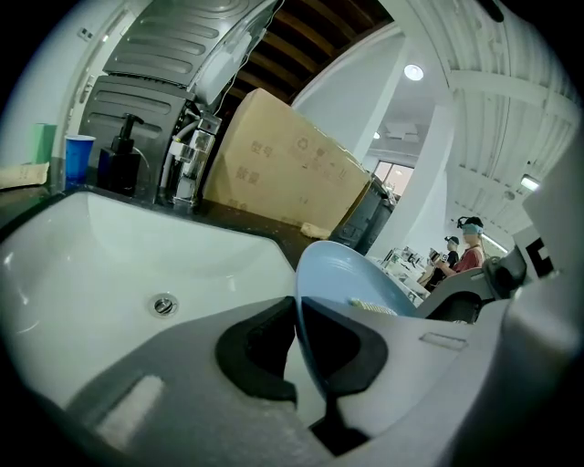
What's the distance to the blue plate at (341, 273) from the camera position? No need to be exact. ~17cm
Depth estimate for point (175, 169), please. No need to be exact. ~46cm
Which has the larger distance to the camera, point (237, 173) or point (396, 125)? Point (396, 125)
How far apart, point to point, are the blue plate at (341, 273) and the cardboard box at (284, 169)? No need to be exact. ~31cm
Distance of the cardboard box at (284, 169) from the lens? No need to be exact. ~36cm
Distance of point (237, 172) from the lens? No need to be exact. ~32cm
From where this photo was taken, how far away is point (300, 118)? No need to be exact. ~30cm
